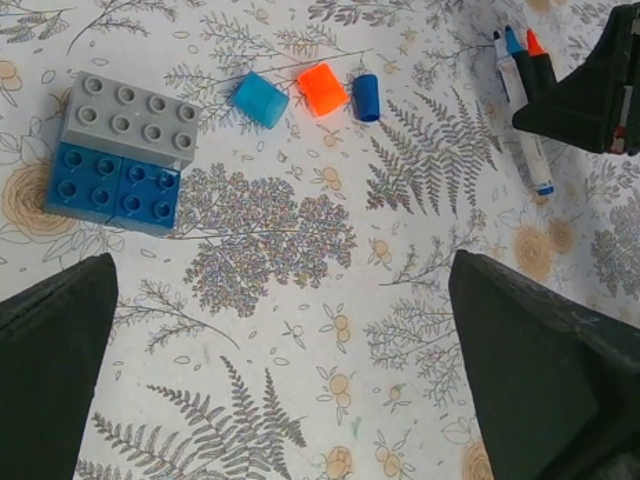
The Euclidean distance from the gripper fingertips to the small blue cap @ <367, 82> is 289 mm.
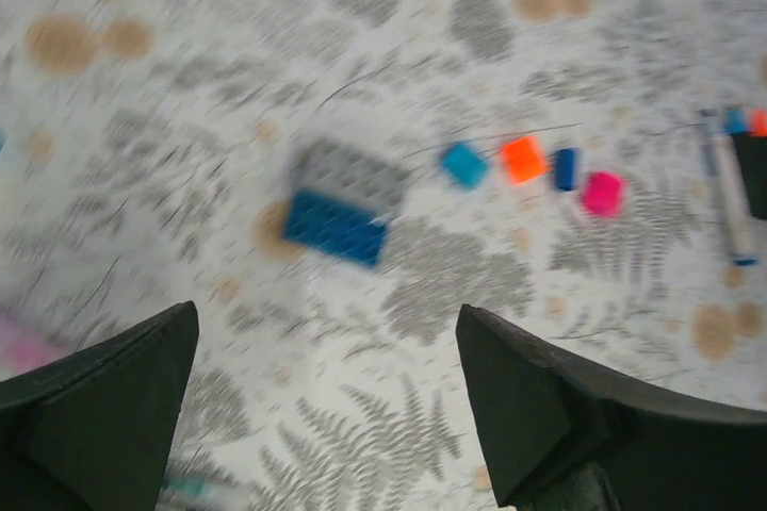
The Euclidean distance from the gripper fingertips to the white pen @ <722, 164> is 423 mm.
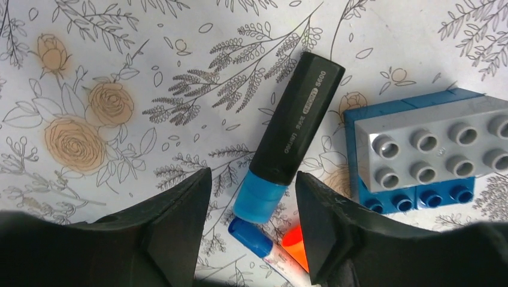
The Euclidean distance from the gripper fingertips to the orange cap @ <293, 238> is 61 mm.
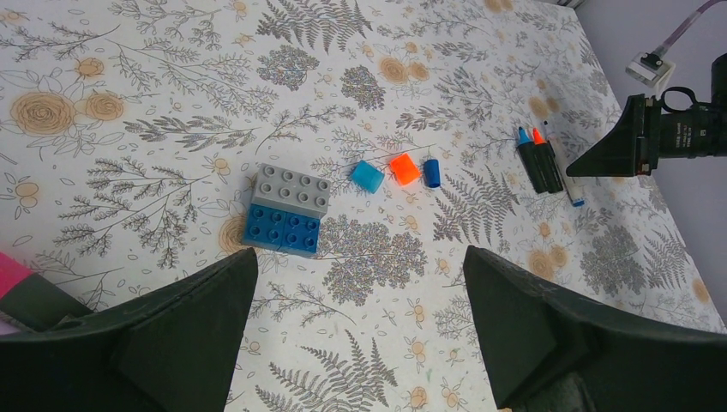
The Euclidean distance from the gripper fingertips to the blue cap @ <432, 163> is 303 mm.
